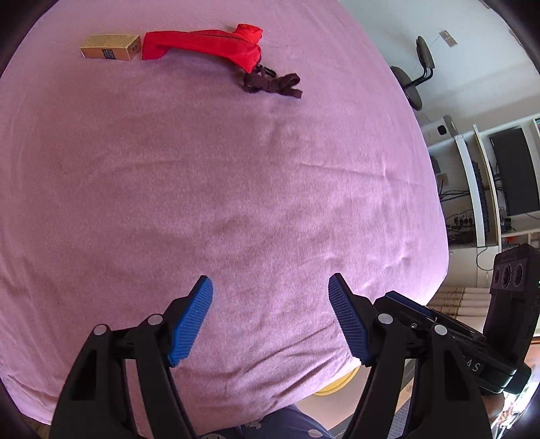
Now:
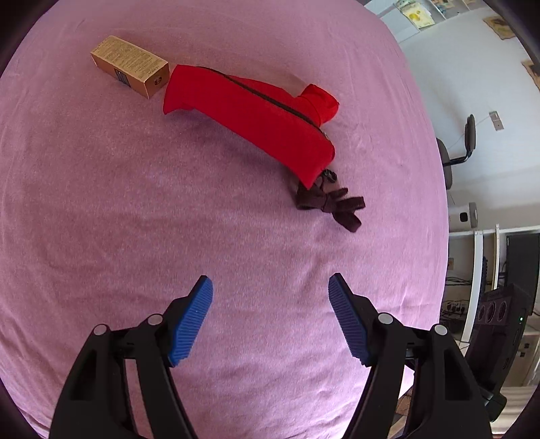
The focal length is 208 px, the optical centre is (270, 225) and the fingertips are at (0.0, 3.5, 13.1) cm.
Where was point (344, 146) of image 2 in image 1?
[278, 57]
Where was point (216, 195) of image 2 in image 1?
[186, 93]
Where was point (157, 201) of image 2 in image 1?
[146, 105]
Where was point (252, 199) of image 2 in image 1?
[212, 91]
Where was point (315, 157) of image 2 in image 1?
[249, 55]
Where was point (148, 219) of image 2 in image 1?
[141, 116]
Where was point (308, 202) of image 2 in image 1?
[252, 81]
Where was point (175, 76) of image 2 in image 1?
[147, 37]
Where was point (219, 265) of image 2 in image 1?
[195, 130]
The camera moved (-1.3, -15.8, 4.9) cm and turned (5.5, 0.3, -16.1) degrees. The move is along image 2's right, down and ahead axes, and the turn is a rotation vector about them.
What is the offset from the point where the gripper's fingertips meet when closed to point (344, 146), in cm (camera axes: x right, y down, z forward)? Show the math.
Same point in image 1: (278, 57)
Lens distortion: too large to triangulate
Depth ≈ 28.2 cm
Right of the camera ≈ 11.1 cm
Down from the camera ≈ -12.0 cm
Offset = (right, down, depth) - fingertips = (11.1, -12.0, 28.2) - (0.0, 3.5, 13.1) = (11.1, -15.5, 15.1) cm
Between the fingers? no
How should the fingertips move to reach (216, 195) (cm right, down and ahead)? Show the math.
Same point in image 1: (186, 93)
Lens distortion: too large to triangulate
Depth ≈ 19.8 cm
Right of the camera ≈ -5.3 cm
Down from the camera ≈ -2.9 cm
Offset = (right, down, depth) - fingertips = (-5.3, -2.9, 19.8) - (0.0, 3.5, 13.1) = (-5.3, -6.4, 6.7) cm
Between the fingers? no
